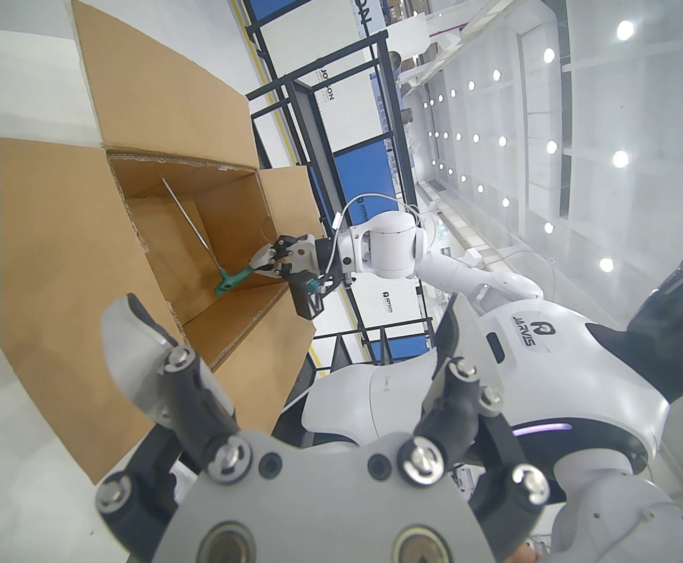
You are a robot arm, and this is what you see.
Which is farther away in this picture, the point at (270, 54) or the point at (238, 184)?
point at (270, 54)

The point at (312, 37) — depth, in centimeters? No need to be exact.
236

Relative to the camera, is the point at (279, 208) farther off than the point at (235, 344)? Answer yes or no.
Yes

Along the viewing direction, how far away is the point at (283, 10), in centimeters? No need to be exact.
226

